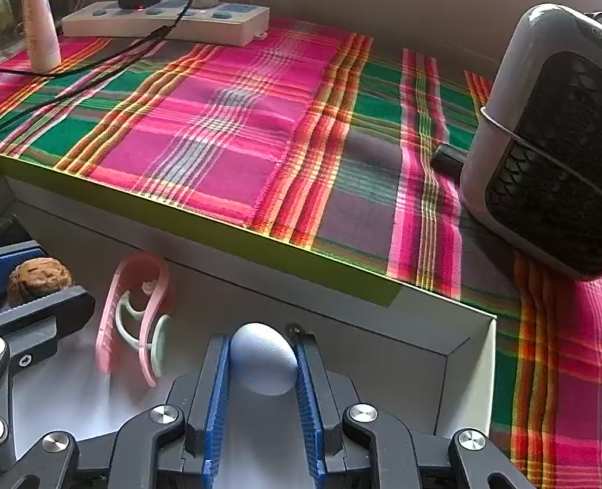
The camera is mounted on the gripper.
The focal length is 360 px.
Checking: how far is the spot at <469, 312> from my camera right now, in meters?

0.113 meters

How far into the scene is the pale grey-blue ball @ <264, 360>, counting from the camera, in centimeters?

10.5 centimeters

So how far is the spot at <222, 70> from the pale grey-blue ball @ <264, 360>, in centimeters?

24.4 centimeters

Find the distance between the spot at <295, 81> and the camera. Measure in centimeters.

26.7 centimeters

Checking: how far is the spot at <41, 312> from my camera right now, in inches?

3.6 inches

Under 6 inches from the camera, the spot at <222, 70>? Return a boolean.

false

